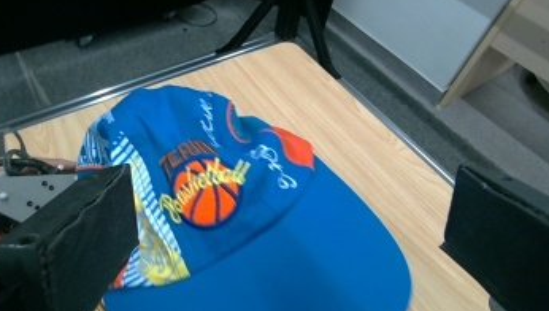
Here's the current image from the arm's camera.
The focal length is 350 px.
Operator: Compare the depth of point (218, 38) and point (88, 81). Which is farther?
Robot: Point (218, 38)
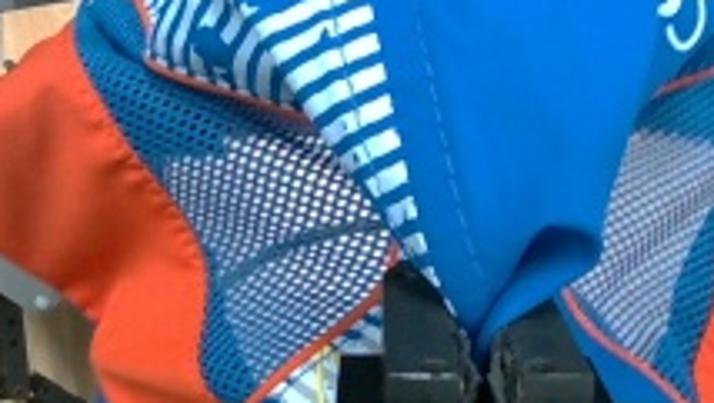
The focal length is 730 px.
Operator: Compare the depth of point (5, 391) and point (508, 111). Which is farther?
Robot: Point (5, 391)
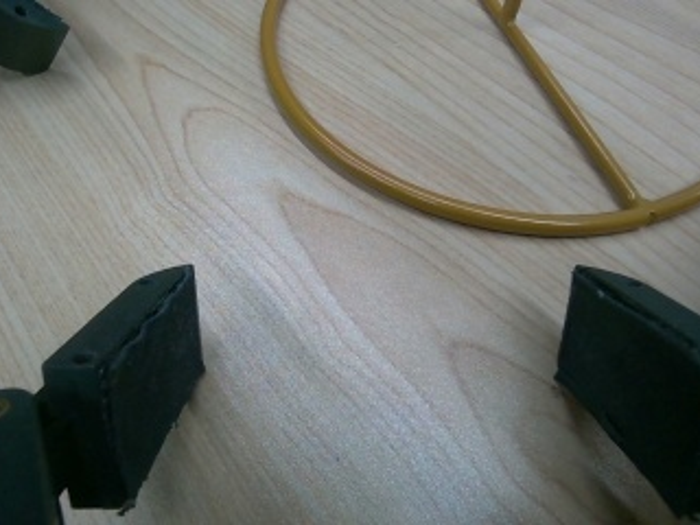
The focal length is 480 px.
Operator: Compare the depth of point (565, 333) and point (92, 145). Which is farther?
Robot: Point (92, 145)
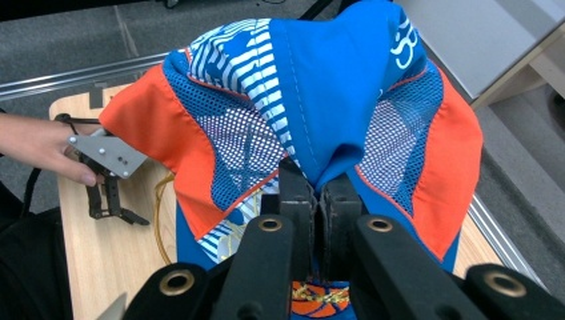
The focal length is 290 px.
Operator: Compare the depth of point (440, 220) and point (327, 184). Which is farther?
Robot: Point (440, 220)
